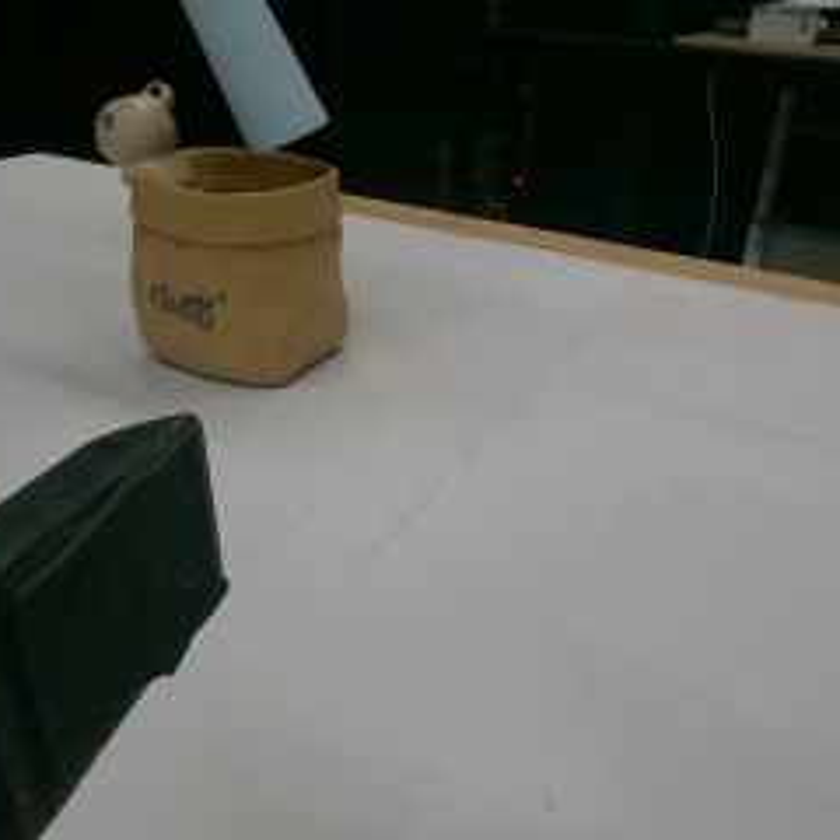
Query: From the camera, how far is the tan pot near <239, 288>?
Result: 27.8 centimeters.
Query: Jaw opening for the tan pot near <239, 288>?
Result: 7.7 centimeters.
